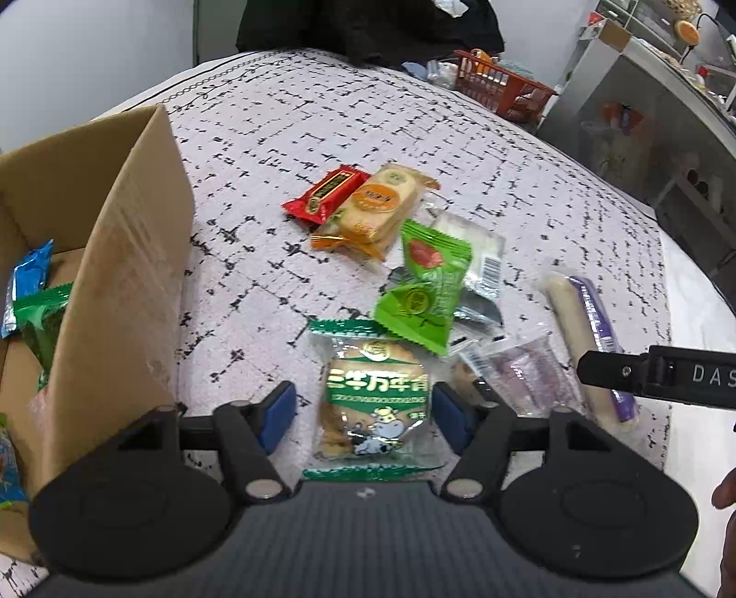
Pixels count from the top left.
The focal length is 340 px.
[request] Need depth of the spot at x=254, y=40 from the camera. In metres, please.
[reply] ~0.403m
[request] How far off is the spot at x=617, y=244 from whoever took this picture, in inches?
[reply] ~11.5in
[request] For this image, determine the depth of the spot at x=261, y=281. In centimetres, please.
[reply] ~19.7cm
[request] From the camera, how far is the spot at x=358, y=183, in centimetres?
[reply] ~24.6cm
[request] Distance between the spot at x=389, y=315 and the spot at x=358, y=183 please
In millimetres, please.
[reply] ~127mm
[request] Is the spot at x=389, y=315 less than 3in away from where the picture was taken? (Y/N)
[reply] N
